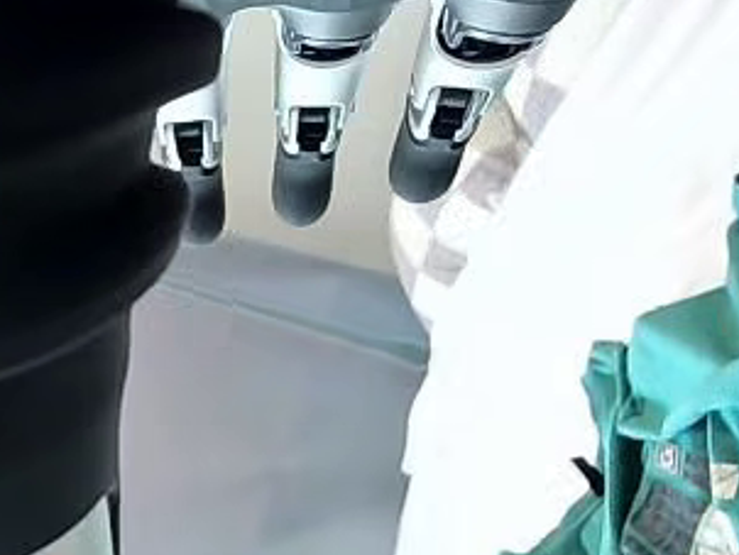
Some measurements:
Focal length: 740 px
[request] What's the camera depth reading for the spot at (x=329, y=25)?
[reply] 134 millimeters
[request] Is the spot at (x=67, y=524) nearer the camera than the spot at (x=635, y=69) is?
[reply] yep
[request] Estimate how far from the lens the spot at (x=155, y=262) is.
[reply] 61 millimeters
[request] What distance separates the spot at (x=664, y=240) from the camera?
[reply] 600 millimeters
